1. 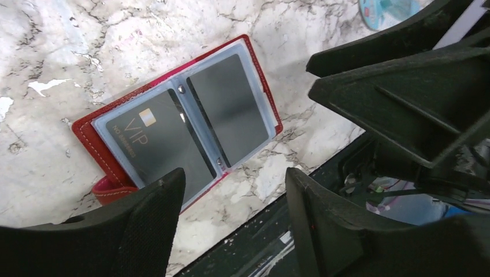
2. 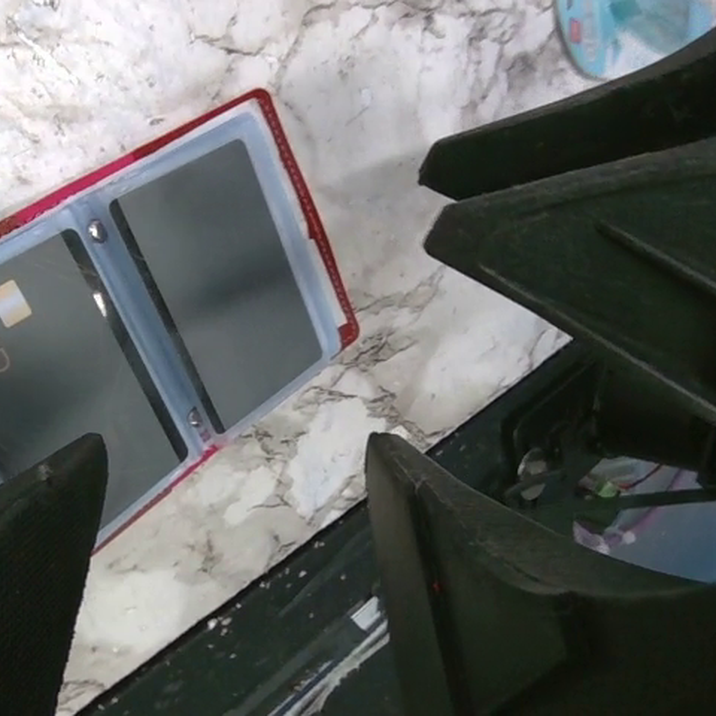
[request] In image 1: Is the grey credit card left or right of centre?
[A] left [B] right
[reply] [A] left
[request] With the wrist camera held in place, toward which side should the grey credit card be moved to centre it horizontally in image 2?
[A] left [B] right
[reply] [B] right
